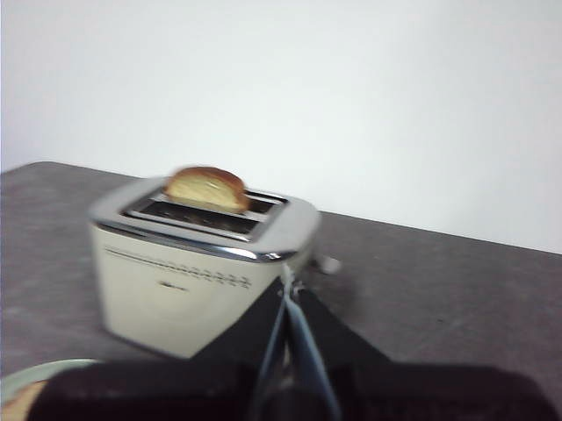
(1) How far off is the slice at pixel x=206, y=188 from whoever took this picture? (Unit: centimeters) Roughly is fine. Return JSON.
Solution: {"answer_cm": 46}
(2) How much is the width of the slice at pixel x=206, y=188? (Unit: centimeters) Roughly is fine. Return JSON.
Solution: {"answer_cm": 5}
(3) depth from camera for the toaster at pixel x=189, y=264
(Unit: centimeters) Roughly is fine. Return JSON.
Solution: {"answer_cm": 40}
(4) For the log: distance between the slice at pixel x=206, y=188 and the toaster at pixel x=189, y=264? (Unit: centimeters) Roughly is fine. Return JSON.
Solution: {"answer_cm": 10}
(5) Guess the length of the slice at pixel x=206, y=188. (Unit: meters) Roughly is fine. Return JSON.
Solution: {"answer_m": 0.10}
